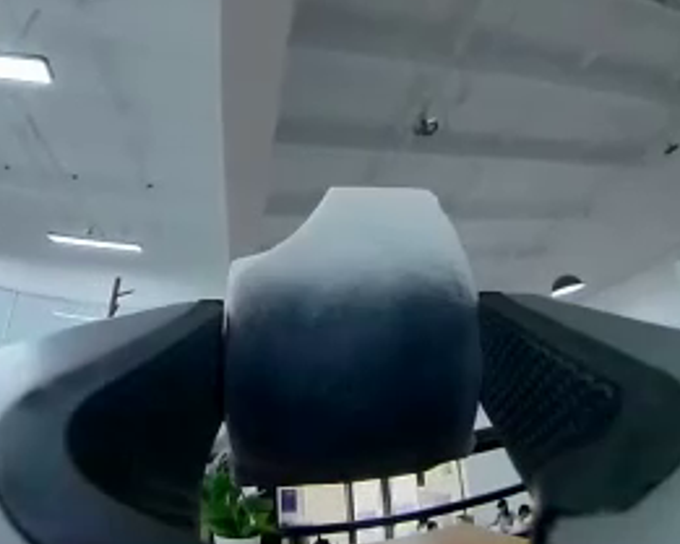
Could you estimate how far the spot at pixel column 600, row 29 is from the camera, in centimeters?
Around 258.2 cm.

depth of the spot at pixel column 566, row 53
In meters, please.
Around 2.878 m.

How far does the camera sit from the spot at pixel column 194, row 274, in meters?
Around 6.478 m.

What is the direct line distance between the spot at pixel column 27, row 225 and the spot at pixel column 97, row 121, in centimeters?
Around 326.9 cm.

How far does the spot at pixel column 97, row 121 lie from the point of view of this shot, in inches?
Around 142.4 in.

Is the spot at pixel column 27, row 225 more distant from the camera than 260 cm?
Yes.

